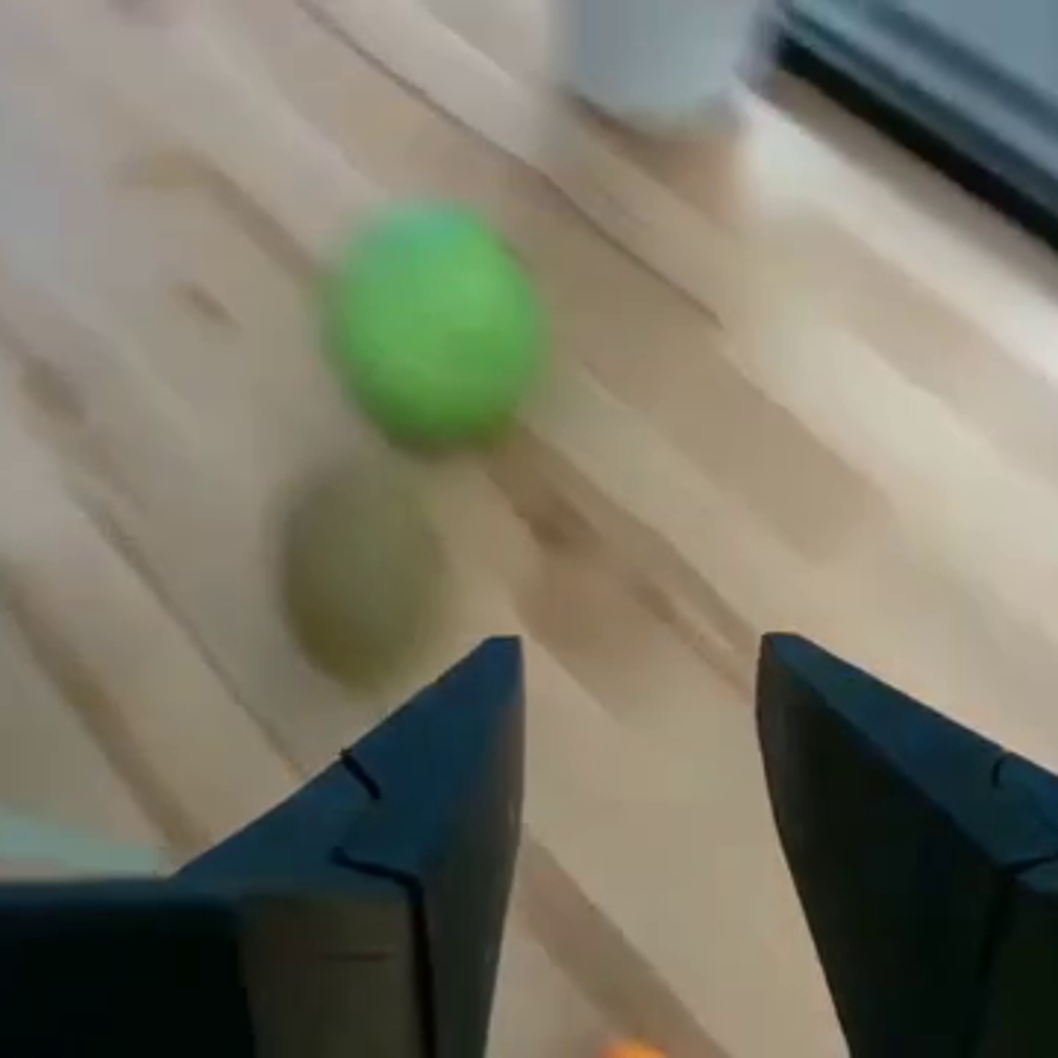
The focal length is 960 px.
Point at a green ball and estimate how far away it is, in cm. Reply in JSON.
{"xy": [436, 310], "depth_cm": 30.6}
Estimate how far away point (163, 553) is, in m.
0.345
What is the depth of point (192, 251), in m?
0.405
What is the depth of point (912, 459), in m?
0.359
